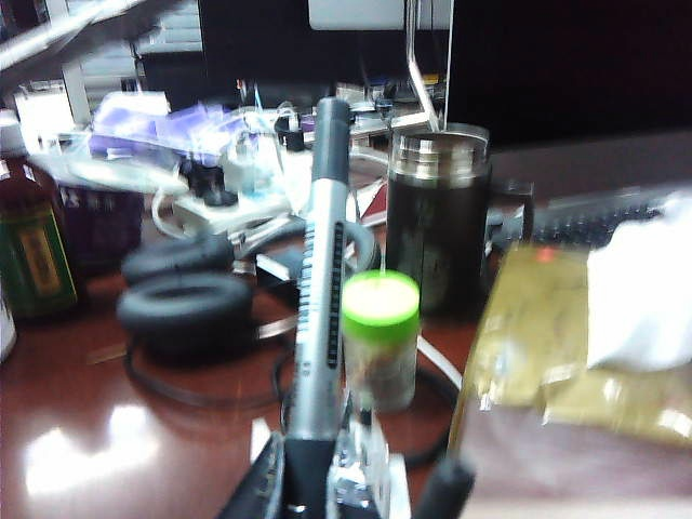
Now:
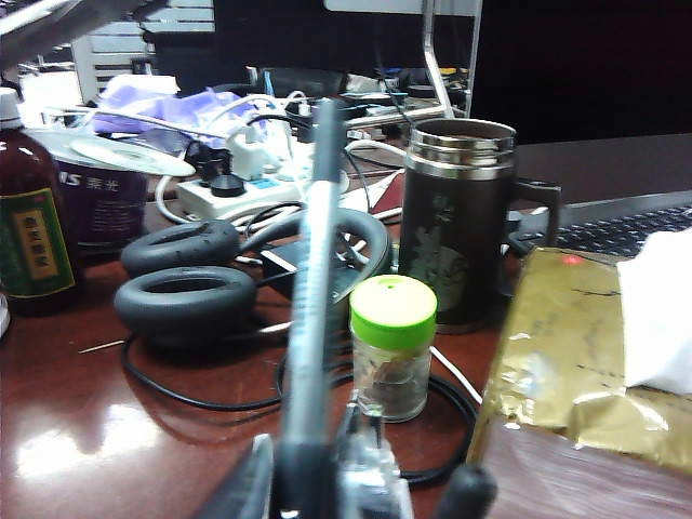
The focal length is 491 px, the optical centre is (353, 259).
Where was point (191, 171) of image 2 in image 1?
[186, 189]
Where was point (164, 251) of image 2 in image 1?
[163, 264]
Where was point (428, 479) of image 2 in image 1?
[418, 462]
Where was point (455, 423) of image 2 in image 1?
[440, 410]
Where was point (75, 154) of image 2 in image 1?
[74, 177]
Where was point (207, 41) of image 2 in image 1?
[195, 60]
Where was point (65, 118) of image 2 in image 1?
[62, 142]
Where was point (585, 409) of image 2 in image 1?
[551, 388]
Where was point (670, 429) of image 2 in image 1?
[626, 402]
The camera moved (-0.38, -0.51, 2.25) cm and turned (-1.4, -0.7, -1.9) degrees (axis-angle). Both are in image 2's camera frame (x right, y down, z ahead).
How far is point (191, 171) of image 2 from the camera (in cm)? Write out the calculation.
Match in image 1: (186, 189)
Lens distortion: small
With the camera's turn undone = (186, 189) rotated by (1.4, 0.7, 1.9) degrees = (195, 172)
Disparity in x = 195 − 191 = 4 px, too small to triangulate
Depth ≈ 52.7 cm
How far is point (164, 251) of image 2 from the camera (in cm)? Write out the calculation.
Match in image 1: (163, 264)
Lens distortion: small
With the camera's turn undone = (163, 264) rotated by (1.4, 0.7, 1.9) degrees = (170, 246)
Disparity in x = 170 − 164 = 6 px, too small to triangulate
Depth ≈ 39.4 cm
